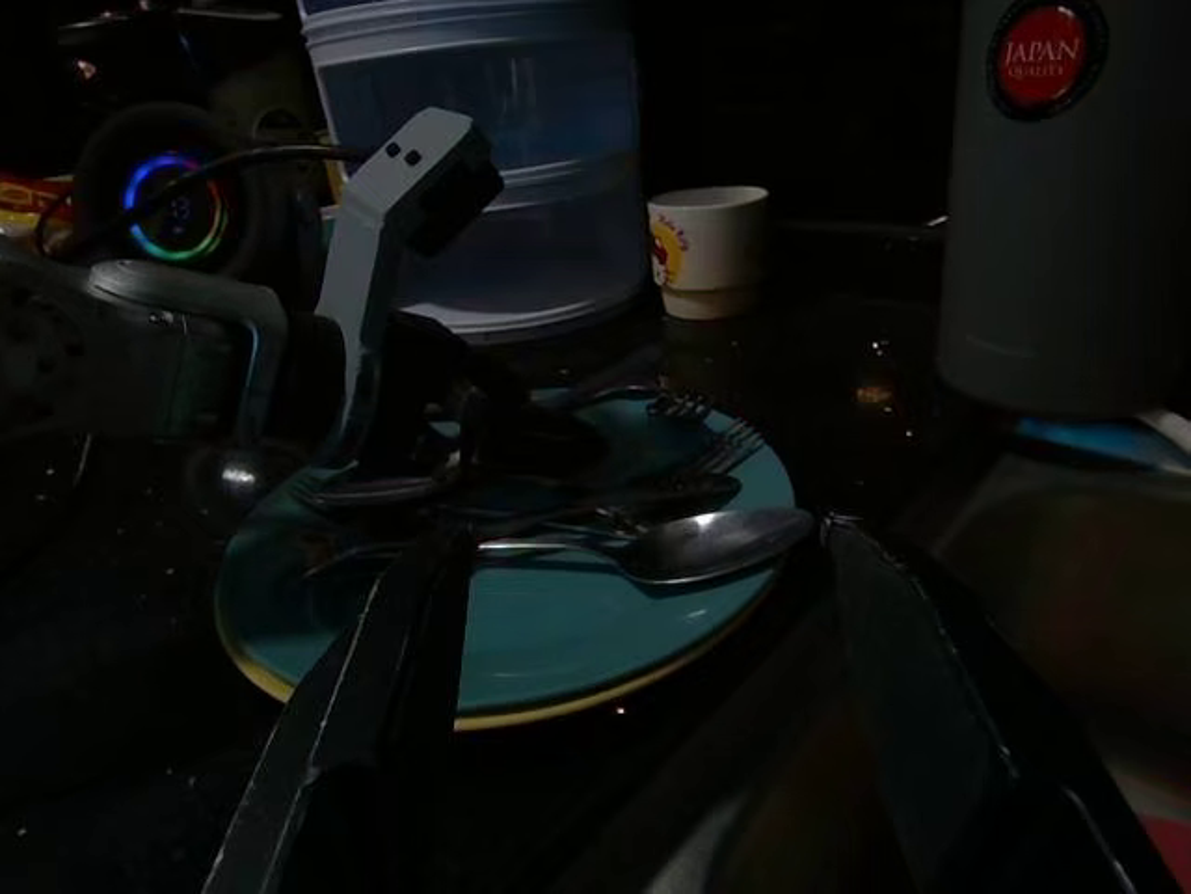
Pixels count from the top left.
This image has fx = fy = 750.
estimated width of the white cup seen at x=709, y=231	7.6 centimeters
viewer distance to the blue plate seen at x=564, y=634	23.8 centimeters
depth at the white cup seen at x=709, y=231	51.1 centimeters
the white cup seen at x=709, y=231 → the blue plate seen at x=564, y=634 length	35.1 centimeters
